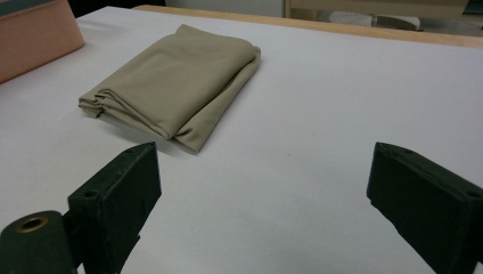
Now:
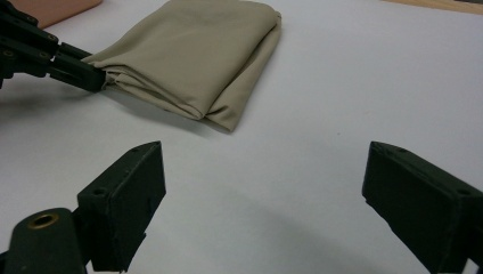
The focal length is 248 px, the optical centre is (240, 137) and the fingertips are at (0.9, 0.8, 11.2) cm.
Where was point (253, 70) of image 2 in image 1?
[224, 97]
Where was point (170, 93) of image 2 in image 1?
[143, 115]
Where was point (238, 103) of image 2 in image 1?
[204, 126]
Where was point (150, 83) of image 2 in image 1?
[129, 106]
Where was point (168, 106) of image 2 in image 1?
[142, 128]
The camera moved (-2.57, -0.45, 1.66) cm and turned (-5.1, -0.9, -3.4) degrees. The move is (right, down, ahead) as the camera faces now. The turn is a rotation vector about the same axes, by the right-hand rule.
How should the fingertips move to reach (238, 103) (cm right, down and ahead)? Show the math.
In image 1: (204, 126)
Lens distortion: small
Corrected for the turn = (204, 126) rotated by (5.1, 0.9, 3.4) degrees = (209, 102)
Disparity in x = 209 - 238 = -29 px
Pixels from centre = 209 - 240 = -31 px
Depth = (focal length * move right - pixels from centre * move ahead) / disparity = (248 * (-2.57) - (-31) * 1.66) / (-29) = (-637.36 - (-51.46)) / (-29) = -585.9 / (-29) = 20.2 cm
Right of the camera = (x - centre x) * depth / focal length = (238 - 240) * 20.2 / 248 = -0.2 cm
Down from the camera = (y - centre y) * depth / focal length = (103 - 137) * 20.2 / 248 = -2.8 cm
From the fingertips = (right, down, depth) - fingertips = (-0.2, -2.8, 20.2) - (0.9, 0.8, 11.2) = (-1.1, -3.6, 9.0) cm
Between the fingers? no
